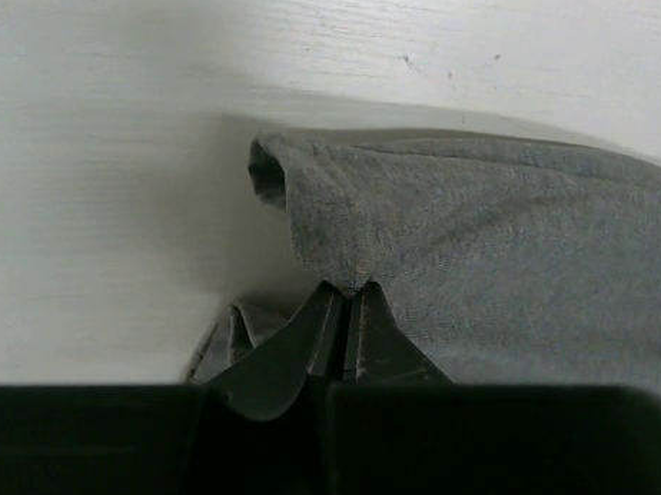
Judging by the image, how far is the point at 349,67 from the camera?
194 millimetres

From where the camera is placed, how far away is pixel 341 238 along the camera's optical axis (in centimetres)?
18.7

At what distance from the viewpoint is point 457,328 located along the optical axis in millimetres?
226

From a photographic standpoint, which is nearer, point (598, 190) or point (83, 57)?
point (83, 57)

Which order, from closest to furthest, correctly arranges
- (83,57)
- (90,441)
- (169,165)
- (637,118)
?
(90,441) < (83,57) < (169,165) < (637,118)

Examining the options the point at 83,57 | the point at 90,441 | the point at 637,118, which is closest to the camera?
the point at 90,441

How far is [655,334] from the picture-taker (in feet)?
0.844

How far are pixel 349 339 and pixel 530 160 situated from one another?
0.459 ft

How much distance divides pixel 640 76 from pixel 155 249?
0.207 metres

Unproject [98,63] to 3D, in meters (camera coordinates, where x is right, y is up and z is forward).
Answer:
(-0.073, 0.058, 0.178)

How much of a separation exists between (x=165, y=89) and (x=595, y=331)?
0.682ft

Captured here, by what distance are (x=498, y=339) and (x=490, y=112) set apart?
0.313 ft

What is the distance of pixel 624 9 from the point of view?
0.203 m

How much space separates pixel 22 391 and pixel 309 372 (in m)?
0.053

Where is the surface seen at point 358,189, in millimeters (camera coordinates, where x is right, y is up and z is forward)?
(10, 20, 190)

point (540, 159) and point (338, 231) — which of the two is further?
point (540, 159)

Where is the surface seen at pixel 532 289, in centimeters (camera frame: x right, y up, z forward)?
(8.6, -1.8, 22.9)

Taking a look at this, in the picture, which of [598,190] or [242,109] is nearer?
[242,109]

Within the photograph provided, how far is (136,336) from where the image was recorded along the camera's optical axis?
0.229 m

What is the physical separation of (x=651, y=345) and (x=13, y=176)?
0.279m

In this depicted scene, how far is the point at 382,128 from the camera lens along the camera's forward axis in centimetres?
20.7

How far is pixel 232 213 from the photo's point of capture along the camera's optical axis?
8.34 inches

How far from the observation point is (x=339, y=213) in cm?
18.6
